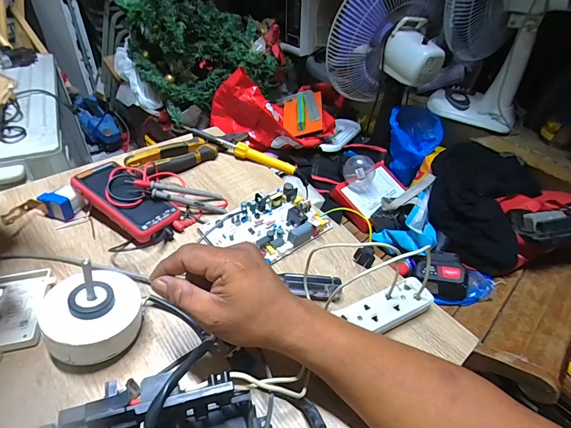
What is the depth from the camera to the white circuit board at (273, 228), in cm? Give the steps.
Edge pixels: (202, 242), (297, 188)
Actual size across the view ~ 16.4 cm
Apparent size = sqrt((297 - 202)**2 + (242 - 188)**2) = 109 px
Focal length ~ 330 px
Distance from the camera = focal length * actual size / apparent size = 330 * 16.4 / 109 = 49.7 cm
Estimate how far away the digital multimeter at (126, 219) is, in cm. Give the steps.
Edge pixels: (84, 170), (161, 230)
Actual size across the view ~ 14.1 cm
Apparent size = sqrt((161 - 84)**2 + (230 - 170)**2) = 98 px
Distance from the camera = focal length * actual size / apparent size = 330 * 14.1 / 98 = 47.5 cm
